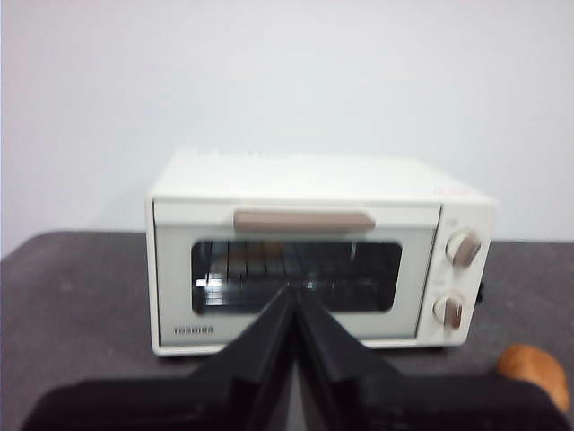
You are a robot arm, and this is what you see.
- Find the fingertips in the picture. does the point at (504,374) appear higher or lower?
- lower
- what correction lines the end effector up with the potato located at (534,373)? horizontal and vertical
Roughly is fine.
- right 24 centimetres, down 22 centimetres
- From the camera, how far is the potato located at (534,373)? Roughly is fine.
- approx. 40 centimetres
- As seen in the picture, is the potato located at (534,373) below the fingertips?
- yes
